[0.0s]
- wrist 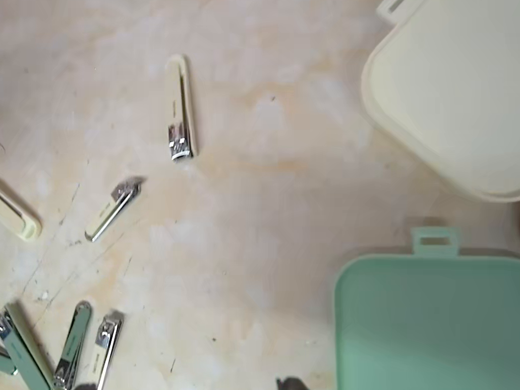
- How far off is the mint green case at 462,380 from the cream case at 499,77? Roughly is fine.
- Approximately 156 mm
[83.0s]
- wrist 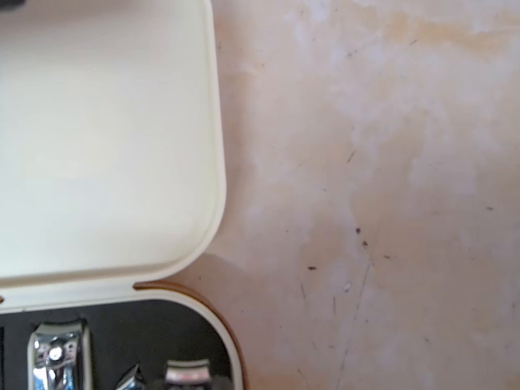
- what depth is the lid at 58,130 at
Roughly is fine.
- Approximately 114 mm
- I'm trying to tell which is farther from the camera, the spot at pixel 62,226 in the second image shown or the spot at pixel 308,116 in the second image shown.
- The spot at pixel 308,116 in the second image shown
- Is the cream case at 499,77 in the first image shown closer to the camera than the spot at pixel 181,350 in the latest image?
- Nope
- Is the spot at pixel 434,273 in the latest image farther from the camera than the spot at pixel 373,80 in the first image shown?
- Nope
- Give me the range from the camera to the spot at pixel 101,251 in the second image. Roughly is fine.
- Approximately 114 mm
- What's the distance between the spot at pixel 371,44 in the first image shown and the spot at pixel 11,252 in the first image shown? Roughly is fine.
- Approximately 334 mm
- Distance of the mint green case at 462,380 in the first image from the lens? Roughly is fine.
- Approximately 201 mm
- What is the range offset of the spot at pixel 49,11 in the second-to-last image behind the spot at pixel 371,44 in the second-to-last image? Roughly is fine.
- Approximately 82 mm
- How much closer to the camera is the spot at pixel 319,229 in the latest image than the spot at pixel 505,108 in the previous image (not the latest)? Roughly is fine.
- 82 mm
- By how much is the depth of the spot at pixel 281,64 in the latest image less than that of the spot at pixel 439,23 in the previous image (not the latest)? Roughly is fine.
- 82 mm
